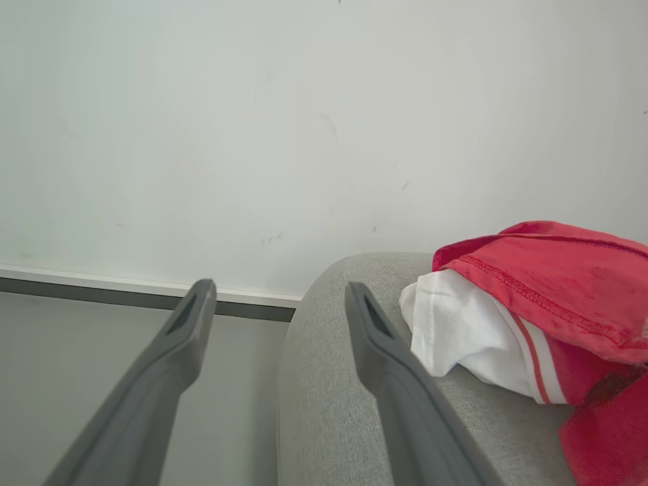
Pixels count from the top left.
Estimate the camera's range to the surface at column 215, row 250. approx. 24.5 inches
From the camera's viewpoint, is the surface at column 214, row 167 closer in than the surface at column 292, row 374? no
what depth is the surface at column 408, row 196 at approx. 24.3 inches
